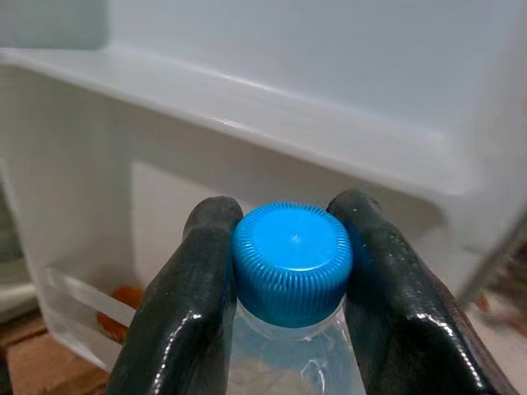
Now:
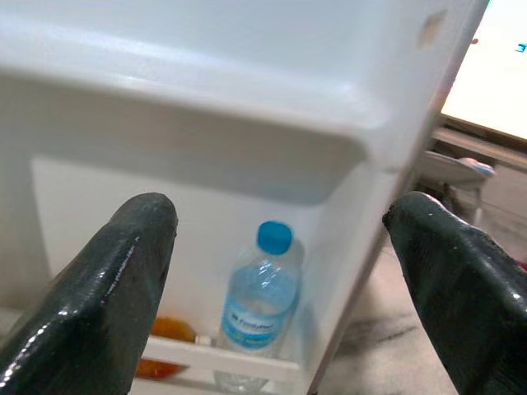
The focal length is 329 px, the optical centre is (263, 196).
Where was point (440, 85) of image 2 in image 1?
out of view
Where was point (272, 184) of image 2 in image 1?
hidden
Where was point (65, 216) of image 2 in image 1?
[152, 214]
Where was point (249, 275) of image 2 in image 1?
hidden
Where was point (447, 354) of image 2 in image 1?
on the gripper
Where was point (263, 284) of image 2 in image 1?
hidden
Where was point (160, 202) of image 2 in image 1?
on the gripper
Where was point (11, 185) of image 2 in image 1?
[115, 180]
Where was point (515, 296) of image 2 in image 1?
on the gripper
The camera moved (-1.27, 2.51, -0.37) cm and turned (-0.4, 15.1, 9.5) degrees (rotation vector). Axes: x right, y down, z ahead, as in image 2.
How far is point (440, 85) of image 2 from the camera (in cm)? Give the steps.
Same point in image 1: out of view, so can't triangulate
Depth ~ 14.9 cm
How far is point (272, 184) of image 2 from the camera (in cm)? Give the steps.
Same point in image 1: hidden, so can't triangulate
Depth ~ 26.7 cm
